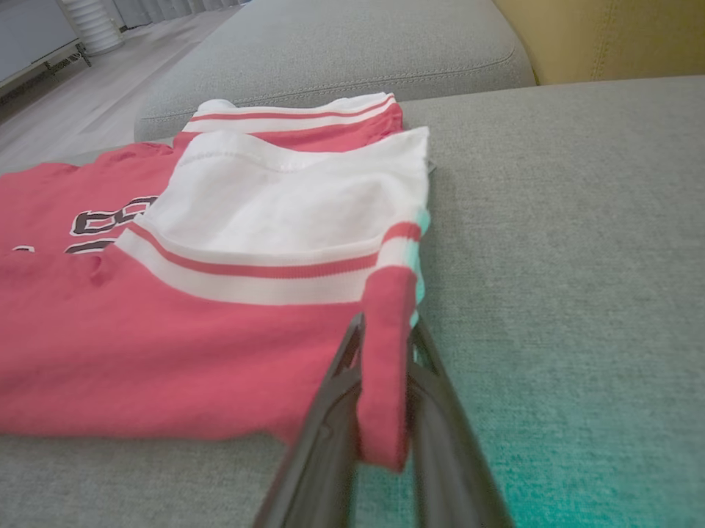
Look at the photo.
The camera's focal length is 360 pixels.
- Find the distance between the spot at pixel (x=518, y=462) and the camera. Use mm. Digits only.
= 88
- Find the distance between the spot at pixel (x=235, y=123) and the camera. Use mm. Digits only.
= 250
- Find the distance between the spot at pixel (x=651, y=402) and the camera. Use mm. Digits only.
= 90
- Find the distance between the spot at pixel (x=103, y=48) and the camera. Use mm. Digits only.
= 2868
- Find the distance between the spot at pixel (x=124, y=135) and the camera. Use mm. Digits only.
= 1500
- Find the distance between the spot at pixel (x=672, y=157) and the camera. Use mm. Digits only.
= 163
